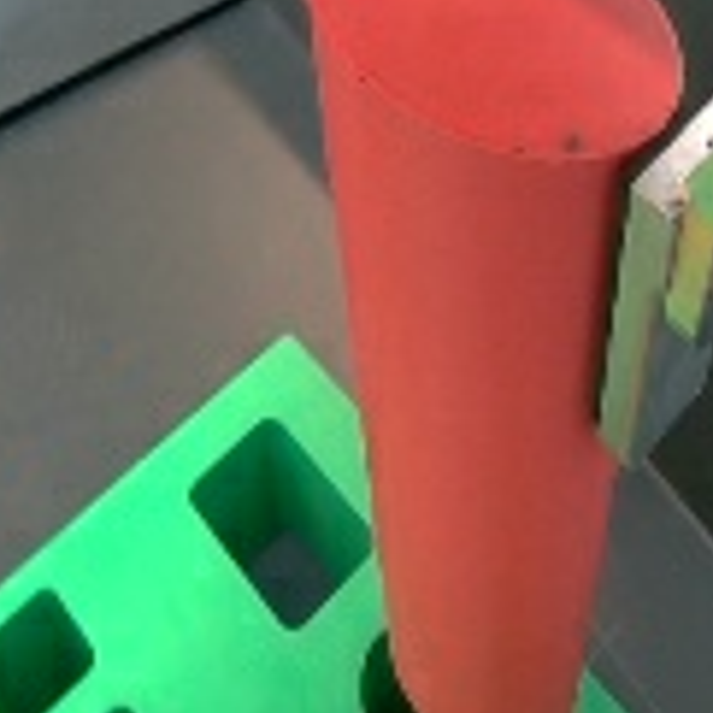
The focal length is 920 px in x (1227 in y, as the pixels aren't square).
1. How far does the camera sit from the spot at pixel <103, 109>?
The camera is separated from the spot at pixel <103, 109> by 46.1 cm.
2. From the camera's viewpoint, is the spot at pixel <114, 209> closer in than the spot at pixel <603, 73>? Reply YES or NO.
NO
3. please estimate depth for the spot at pixel <692, 686>
Looking through the camera, the spot at pixel <692, 686> is about 30.1 cm away.
4. What's the camera's distance to the spot at pixel <244, 256>?
The depth of the spot at pixel <244, 256> is 40.9 cm.
5. Which one is less deep in the scene, the spot at pixel <138, 680> or the spot at pixel <274, 503>?
In the depth comparison of the spot at pixel <138, 680> and the spot at pixel <274, 503>, the closer one is the spot at pixel <138, 680>.
6. how far away is the spot at pixel <692, 686> from the spot at pixel <138, 680>
The distance from the spot at pixel <138, 680> to the spot at pixel <692, 686> is 18.1 cm.
7. Now find how far the spot at pixel <103, 109> is from the spot at pixel <244, 256>.
The Euclidean distance from the spot at pixel <244, 256> to the spot at pixel <103, 109> measures 10.5 cm.
8. Estimate the true distance between the spot at pixel <603, 73> and the spot at pixel <114, 209>.
The direct distance between the spot at pixel <603, 73> and the spot at pixel <114, 209> works out to 33.8 cm.
